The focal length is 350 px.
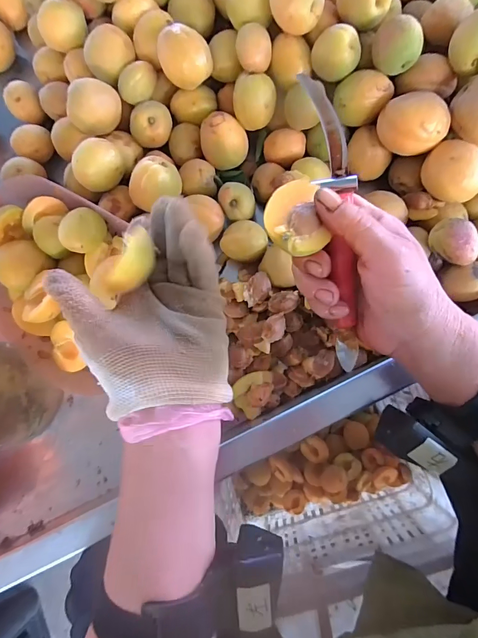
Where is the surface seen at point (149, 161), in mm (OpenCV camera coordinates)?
(-83, -146, 329)

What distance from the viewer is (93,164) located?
1.091 feet

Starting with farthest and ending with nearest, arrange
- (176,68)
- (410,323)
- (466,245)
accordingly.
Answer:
(176,68)
(466,245)
(410,323)

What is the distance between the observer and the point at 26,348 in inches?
13.42

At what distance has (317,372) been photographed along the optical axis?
0.327 meters

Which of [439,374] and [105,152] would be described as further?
[105,152]

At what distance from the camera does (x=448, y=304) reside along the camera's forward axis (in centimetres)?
22.1

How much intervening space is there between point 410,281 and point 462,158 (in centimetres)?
16.0

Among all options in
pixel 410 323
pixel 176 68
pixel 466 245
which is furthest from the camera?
pixel 176 68

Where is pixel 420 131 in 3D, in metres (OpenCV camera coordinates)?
(0.151, -0.157, 0.296)

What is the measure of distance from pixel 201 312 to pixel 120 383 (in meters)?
0.072

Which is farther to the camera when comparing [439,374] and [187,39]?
[187,39]

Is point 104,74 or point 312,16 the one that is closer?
point 312,16

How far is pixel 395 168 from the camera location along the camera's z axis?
1.142 ft

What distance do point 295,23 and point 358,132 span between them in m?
0.107

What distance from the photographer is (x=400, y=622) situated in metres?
0.336

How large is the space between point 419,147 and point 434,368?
0.198m

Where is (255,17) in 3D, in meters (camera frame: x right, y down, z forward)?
(0.015, -0.275, 0.324)

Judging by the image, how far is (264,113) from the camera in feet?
1.136

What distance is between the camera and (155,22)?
34.5 cm

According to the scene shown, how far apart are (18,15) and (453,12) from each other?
1.533ft

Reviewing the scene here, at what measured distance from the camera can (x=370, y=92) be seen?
1.019ft

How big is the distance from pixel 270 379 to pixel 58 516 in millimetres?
256
